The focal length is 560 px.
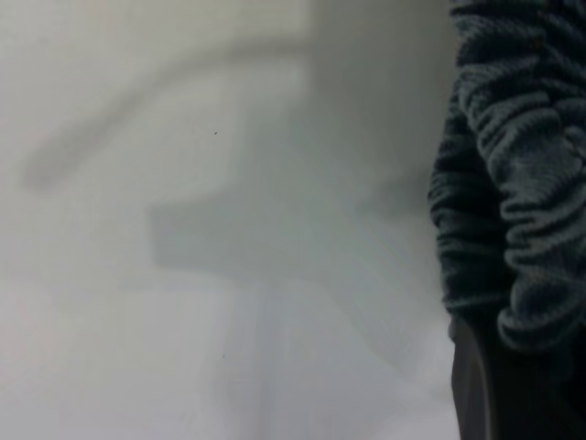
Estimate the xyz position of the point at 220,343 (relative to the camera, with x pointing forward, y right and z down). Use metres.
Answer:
(0.199, -0.028, 0.041)

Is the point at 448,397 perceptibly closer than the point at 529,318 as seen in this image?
No

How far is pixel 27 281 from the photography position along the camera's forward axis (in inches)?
7.54

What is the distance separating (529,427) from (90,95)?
0.499 feet

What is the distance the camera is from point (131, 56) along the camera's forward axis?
17.2 centimetres

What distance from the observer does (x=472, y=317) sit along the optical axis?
4.83 inches

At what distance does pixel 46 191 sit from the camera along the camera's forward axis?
18.3cm

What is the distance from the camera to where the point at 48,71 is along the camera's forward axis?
17.3 cm

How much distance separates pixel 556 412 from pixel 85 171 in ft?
0.495

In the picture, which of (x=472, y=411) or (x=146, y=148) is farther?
(x=146, y=148)

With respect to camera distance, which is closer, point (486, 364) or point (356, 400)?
point (486, 364)

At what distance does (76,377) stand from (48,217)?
59 millimetres

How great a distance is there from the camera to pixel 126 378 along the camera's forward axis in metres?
0.202

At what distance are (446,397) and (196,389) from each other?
3.57 inches

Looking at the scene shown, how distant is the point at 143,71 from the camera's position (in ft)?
0.570

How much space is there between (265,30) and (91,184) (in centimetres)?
7.4

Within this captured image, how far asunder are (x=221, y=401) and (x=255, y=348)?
0.080ft

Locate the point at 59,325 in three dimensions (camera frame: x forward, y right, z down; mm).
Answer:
(196, -83, 34)

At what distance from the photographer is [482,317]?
122mm

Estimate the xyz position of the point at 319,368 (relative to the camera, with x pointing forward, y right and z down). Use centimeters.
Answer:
(20.1, 0.7, 5.1)

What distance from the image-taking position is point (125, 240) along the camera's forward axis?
0.188 metres
